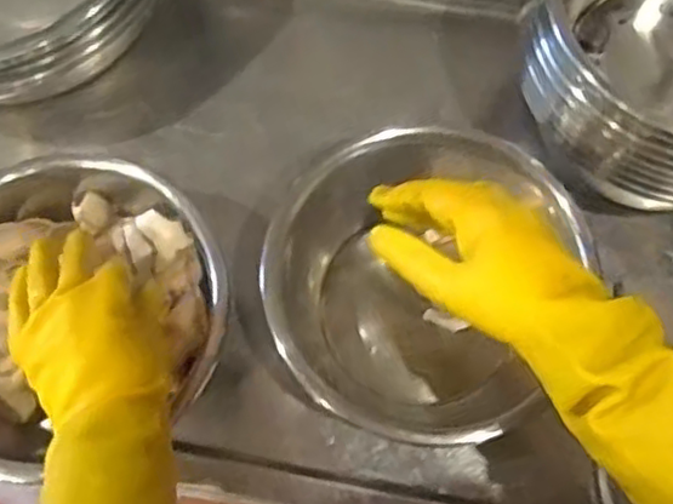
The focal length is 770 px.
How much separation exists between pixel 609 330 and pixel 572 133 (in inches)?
8.80

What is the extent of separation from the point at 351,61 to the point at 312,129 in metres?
0.09

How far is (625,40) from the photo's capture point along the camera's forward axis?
2.038ft

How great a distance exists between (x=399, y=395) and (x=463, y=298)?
0.19m

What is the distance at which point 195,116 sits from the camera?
71.6 cm

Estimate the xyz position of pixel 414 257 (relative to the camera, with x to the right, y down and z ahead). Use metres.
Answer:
(0.045, 0.003, 0.445)

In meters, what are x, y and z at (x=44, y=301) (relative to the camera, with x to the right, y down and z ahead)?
(-0.180, 0.030, 0.472)

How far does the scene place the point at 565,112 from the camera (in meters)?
0.56

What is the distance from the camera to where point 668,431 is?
370 mm

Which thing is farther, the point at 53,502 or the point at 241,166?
the point at 241,166

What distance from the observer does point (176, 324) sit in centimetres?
59.2

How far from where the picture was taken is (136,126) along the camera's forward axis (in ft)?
2.29

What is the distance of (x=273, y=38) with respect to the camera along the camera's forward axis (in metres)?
0.75

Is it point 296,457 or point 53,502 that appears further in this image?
point 296,457

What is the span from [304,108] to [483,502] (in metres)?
0.38

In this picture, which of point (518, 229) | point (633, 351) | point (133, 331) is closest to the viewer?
point (633, 351)

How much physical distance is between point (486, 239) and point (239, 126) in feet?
1.16

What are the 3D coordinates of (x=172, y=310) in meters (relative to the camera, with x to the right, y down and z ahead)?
(-0.127, 0.045, 0.595)

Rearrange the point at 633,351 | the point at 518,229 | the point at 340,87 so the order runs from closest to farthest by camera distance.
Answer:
the point at 633,351 < the point at 518,229 < the point at 340,87

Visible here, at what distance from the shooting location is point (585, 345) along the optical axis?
38.4 cm

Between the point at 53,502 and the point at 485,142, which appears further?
the point at 485,142

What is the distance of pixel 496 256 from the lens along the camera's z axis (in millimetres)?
419

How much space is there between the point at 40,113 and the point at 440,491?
469 mm
